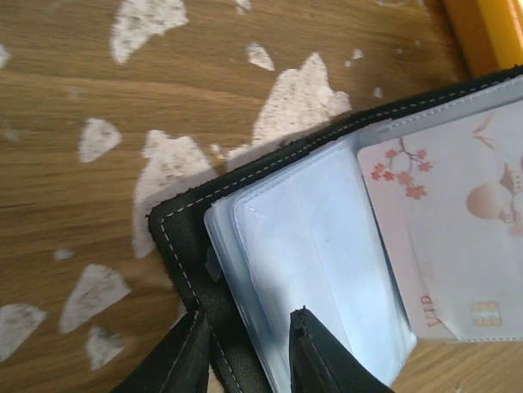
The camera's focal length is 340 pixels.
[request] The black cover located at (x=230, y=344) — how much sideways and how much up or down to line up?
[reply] 0.5 cm left and 0.3 cm down to line up with the black cover located at (x=230, y=344).
